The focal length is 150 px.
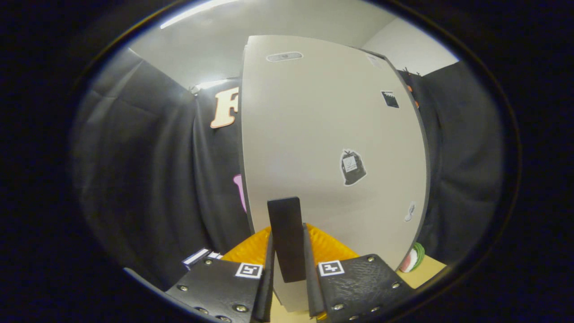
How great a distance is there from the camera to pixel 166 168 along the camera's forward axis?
21.54 inches

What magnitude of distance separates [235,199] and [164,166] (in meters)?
0.43

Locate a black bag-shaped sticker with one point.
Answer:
[352, 167]

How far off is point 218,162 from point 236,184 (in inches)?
6.47

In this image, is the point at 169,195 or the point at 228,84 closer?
the point at 169,195

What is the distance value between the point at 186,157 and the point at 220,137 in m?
0.25

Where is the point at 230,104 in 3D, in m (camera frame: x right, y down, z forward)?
(-0.339, -0.408, 0.710)

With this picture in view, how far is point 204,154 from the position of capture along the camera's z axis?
688 mm

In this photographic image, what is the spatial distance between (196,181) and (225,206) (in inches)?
9.04

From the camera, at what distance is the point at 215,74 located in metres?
0.88

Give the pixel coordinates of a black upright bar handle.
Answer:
(285, 215)

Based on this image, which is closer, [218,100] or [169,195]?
[169,195]

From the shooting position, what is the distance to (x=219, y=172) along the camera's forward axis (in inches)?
26.28

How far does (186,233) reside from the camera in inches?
21.52

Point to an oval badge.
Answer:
(284, 56)

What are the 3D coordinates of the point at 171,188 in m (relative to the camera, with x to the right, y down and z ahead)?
(-0.602, 0.123, 0.558)

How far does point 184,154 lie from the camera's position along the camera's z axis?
2.192ft

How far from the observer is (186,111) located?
710mm

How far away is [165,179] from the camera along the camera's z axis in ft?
1.74

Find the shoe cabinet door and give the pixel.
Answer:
(332, 134)
